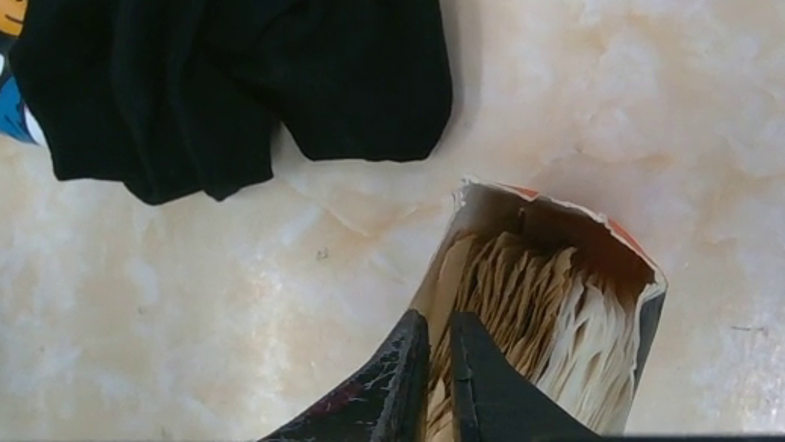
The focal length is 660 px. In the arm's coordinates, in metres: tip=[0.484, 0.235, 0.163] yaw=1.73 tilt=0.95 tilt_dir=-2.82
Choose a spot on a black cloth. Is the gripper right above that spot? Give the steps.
Black cloth: at (233, 11)
Going straight down, the gripper lands at: (517, 297)
Error right in the image ≈ -0.102 m
Error up in the image ≈ 0.111 m
Image right, in the arm's axes = (cos(yaw), sin(yaw)) = (cos(1.73), sin(1.73)) = (-0.159, 0.987)
Image up, in the arm's axes = (-sin(yaw), cos(yaw)) = (-0.987, -0.159)
Move = error right × image right + error up × image up = -0.102 × (-0.159, 0.987) + 0.111 × (-0.987, -0.159) = (-0.093, -0.118) m
New position = tip + move = (0.484, 0.235) + (-0.093, -0.118) = (0.391, 0.117) m
Length of the move = √((-0.093)² + (-0.118)²) = 0.150 m
Lined up (within 0.02 m)? 0.150 ≥ 0.02, so no
